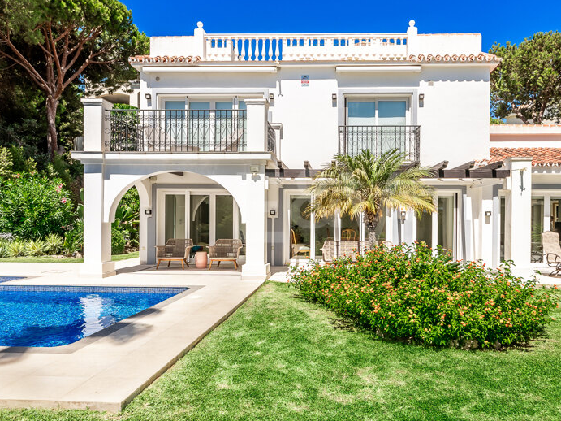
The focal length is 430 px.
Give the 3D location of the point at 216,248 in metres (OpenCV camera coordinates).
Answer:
(-2.13, 1.31, 15.35)

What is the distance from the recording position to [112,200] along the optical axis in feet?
43.7

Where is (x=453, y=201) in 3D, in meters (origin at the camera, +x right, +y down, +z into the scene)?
(6.51, -0.35, 15.24)

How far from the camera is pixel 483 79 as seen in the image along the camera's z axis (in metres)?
14.5

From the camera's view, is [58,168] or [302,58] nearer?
[302,58]

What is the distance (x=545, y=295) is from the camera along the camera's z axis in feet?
22.3

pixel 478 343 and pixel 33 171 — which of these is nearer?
pixel 478 343

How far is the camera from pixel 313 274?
398 inches

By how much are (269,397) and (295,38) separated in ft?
46.4

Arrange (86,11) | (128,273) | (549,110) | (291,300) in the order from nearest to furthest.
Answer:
(291,300) < (128,273) < (86,11) < (549,110)

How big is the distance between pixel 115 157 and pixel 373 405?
36.0 feet

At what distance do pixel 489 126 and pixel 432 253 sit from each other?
30.1ft

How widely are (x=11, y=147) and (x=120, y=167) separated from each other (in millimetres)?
13141

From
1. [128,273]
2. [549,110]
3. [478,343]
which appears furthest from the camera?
[549,110]

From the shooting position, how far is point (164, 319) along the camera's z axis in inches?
317

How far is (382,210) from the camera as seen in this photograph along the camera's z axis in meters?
14.6

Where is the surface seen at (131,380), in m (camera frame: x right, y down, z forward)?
(-1.66, 1.94, 5.16)

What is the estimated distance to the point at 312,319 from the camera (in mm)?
8254

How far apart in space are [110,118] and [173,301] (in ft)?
21.7

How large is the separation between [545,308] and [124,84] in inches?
987

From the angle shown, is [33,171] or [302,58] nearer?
[302,58]

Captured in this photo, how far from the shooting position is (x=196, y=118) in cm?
1426

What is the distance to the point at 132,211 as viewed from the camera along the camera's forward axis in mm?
21957
